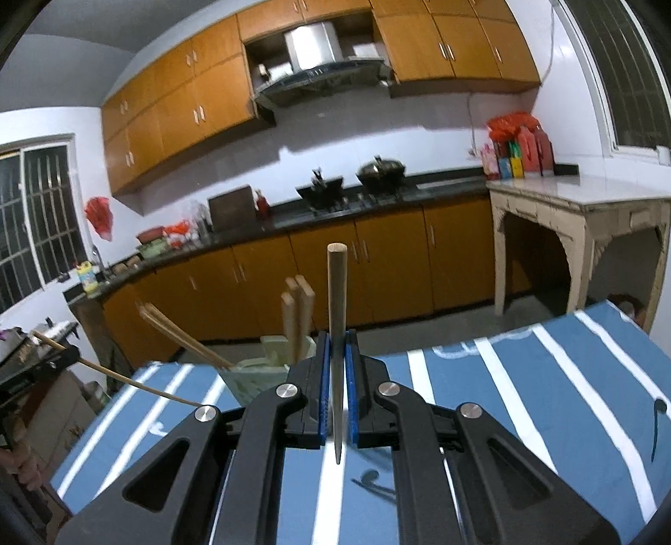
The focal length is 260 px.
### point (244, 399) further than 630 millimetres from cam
Nope.

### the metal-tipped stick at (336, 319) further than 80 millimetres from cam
Yep.

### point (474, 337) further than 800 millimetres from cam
Yep.

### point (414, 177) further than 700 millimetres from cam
Yep.

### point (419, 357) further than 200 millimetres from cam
Yep.

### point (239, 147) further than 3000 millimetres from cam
Nope.

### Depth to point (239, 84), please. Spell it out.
One thousand three hundred forty-four millimetres.

